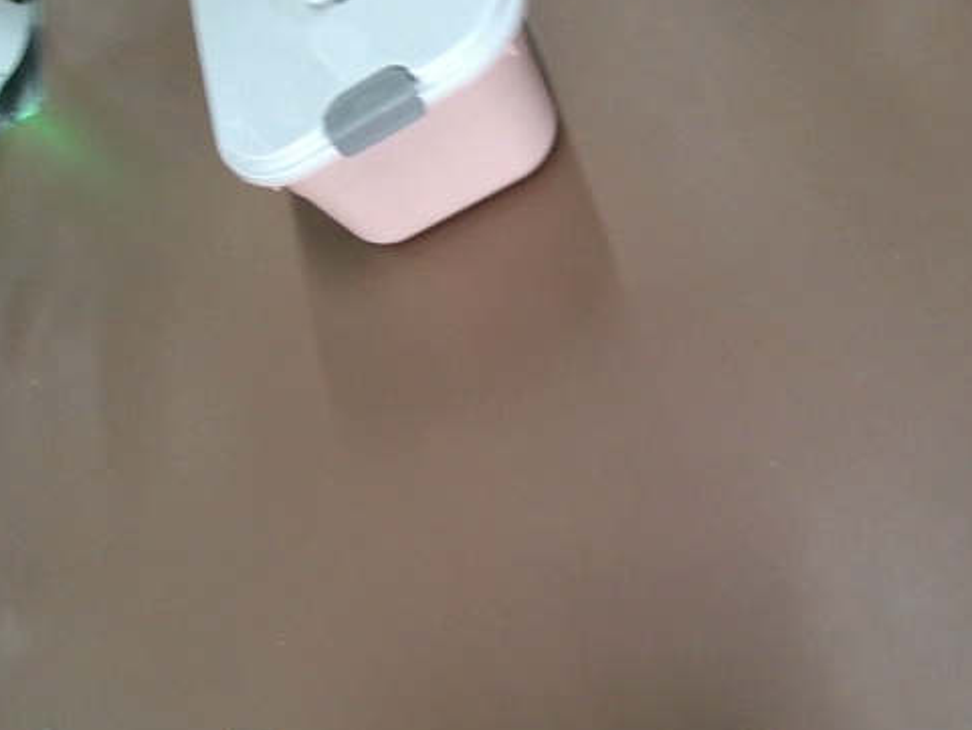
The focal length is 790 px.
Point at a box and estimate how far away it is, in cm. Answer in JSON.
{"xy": [391, 104], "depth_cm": 50.9}
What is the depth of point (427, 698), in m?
0.55
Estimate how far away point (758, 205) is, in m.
0.56
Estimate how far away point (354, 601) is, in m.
0.59
